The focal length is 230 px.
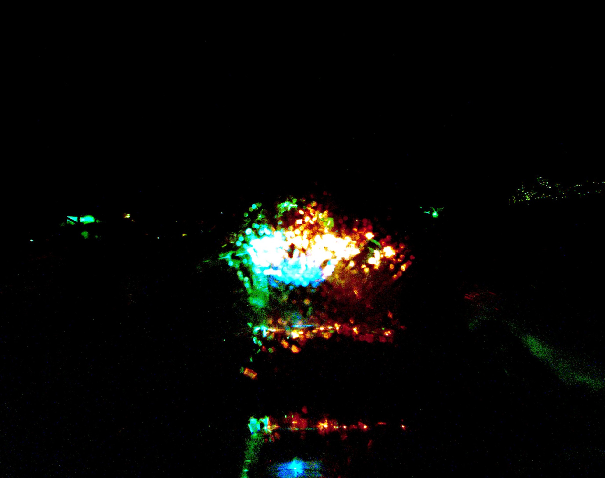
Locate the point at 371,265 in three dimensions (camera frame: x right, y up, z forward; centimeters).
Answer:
(291, -123, 1015)

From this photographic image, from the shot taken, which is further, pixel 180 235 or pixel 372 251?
pixel 180 235

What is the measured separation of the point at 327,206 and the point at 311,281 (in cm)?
4496

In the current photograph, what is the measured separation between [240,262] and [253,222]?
2.83m

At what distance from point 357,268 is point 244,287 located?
5381 millimetres

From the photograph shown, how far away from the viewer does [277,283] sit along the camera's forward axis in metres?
6.22

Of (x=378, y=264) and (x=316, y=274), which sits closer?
(x=316, y=274)

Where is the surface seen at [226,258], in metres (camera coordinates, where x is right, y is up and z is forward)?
(-7.24, -1.80, 20.37)

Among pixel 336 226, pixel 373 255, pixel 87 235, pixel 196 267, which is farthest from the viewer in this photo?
pixel 336 226

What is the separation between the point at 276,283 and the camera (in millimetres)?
6223

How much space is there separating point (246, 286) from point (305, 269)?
7.99ft

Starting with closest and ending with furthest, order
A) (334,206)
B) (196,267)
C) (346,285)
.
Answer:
(346,285) → (196,267) → (334,206)

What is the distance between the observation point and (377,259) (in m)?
10.2

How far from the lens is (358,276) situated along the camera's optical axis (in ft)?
31.5

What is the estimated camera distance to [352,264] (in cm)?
1083

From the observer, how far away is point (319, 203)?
5016cm

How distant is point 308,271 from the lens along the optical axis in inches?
243

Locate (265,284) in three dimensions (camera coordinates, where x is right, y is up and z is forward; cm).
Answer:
(-114, -127, 620)

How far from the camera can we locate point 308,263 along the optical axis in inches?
246

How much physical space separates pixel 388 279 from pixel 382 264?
2.07 m

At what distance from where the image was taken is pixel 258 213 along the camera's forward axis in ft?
52.1

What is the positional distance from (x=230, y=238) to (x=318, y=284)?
1118 inches

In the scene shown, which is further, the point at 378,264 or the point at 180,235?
the point at 180,235
